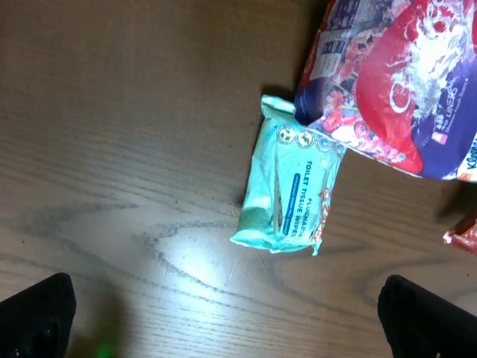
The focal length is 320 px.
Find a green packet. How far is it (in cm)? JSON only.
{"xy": [296, 158], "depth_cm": 24.8}
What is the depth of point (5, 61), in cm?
24.8
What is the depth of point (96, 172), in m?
0.274
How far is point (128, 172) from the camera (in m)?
0.276
